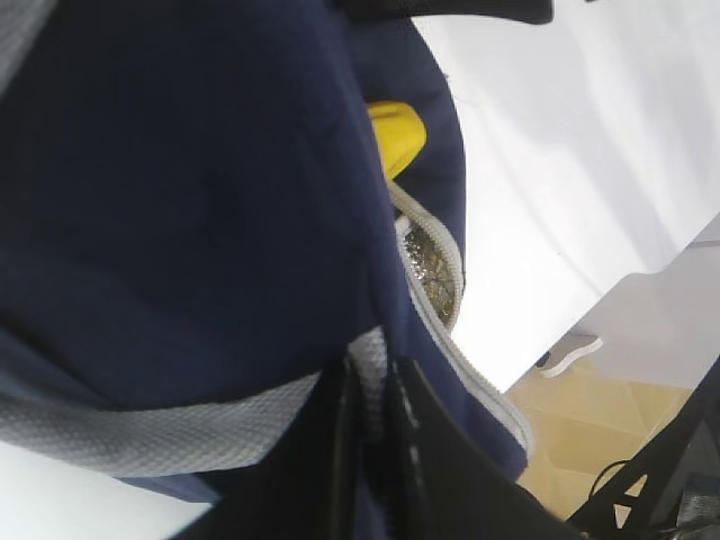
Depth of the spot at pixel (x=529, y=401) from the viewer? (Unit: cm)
157.4 centimetres
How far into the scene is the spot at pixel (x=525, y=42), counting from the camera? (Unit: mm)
455 millimetres
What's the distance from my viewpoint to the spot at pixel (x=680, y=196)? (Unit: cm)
56.2 centimetres
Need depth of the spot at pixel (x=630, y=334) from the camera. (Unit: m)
1.456 metres
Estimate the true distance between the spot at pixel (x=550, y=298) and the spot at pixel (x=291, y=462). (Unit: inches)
16.0 inches
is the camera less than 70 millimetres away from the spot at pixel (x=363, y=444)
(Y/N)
N
